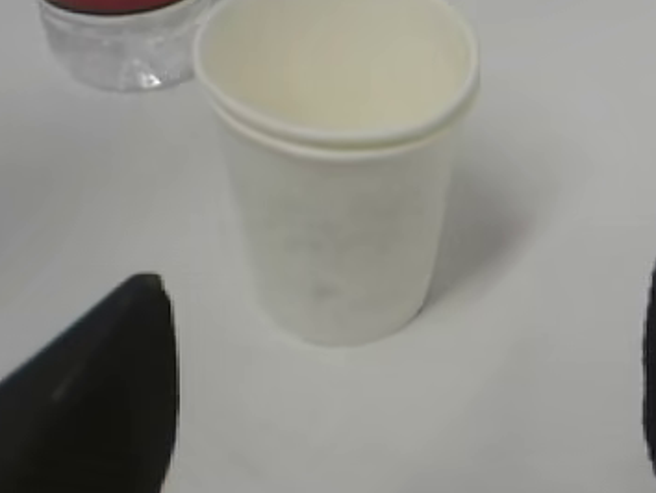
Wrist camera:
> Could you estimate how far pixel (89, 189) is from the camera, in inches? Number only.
12.3
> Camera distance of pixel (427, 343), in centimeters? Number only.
26.0
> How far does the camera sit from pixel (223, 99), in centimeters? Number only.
20.6
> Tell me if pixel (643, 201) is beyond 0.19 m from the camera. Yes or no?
Yes
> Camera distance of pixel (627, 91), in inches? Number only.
13.4
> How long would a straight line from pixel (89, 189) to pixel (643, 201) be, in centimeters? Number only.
18.5
